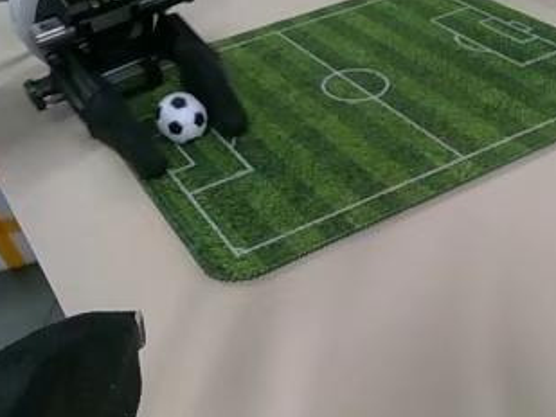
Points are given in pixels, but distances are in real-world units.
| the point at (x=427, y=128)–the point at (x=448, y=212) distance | 0.062 m |
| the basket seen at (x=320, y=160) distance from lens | can't see any basket |
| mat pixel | (x=394, y=110) |
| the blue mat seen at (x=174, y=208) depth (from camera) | no blue mat in view |
